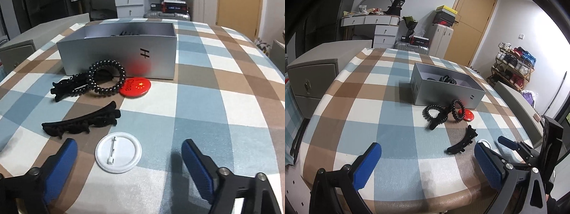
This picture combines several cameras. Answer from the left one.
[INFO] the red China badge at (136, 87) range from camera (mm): 189
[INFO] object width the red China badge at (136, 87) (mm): 38
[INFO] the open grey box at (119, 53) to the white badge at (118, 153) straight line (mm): 133
